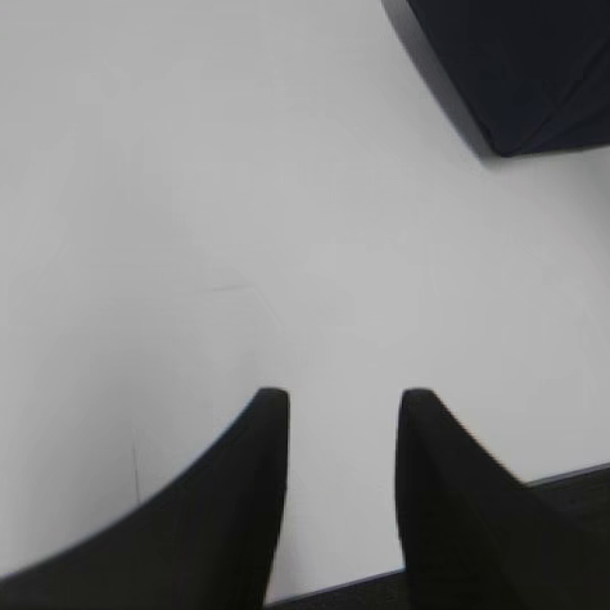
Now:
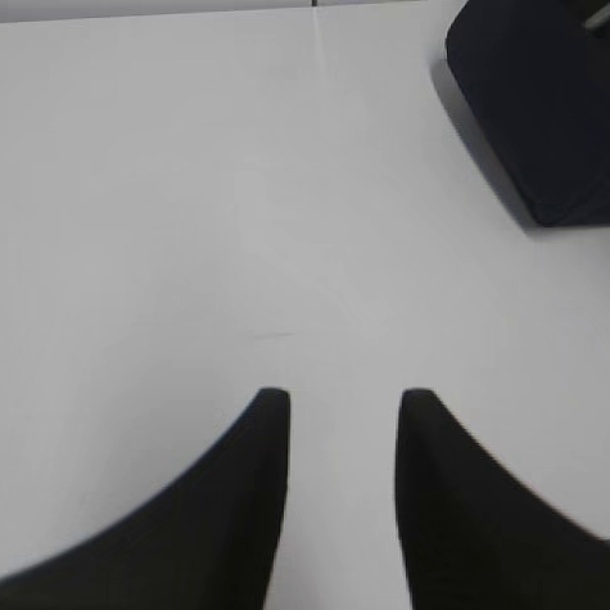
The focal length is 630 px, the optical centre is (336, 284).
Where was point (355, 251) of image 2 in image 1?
[308, 193]
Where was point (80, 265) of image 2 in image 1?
[13, 225]
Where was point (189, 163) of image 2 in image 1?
[122, 105]
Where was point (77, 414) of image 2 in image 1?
[28, 387]
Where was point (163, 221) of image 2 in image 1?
[100, 171]
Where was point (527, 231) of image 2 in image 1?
[483, 161]
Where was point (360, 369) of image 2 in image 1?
[321, 319]
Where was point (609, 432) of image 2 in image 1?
[570, 364]
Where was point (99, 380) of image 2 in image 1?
[48, 350]
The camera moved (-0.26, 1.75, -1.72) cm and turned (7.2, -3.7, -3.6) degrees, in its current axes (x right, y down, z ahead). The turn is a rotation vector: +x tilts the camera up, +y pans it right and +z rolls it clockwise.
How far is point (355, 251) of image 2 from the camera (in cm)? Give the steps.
Same point in image 1: (308, 193)
Lens distortion: small
Corrected for the turn = (308, 193) rotated by (-7.2, 3.7, 3.6) degrees = (352, 273)
Shift in y = 273 - 251 = 22 px
Pixels from centre = 273 - 284 = -11 px
Depth = (focal length × move down - pixels from centre × move ahead) / shift = (630 × 1.75 - (-11) × (-1.72)) / 22 = (1102.5 - 18.92) / 22 = 1083.58 / 22 = 49.3 cm
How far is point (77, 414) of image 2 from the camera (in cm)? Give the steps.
Same point in image 1: (28, 387)
Lens distortion: small
Corrected for the turn = (28, 387) rotated by (-7.2, 3.7, 3.6) degrees = (61, 448)
Shift in y = 448 - 414 = 34 px
Pixels from centre = 448 - 284 = 164 px
Depth = (focal length × move down - pixels from centre × move ahead) / shift = (630 × 1.75 - 164 × (-1.72)) / 34 = (1102.5 - (-282.08)) / 34 = 1384.58 / 34 = 40.7 cm
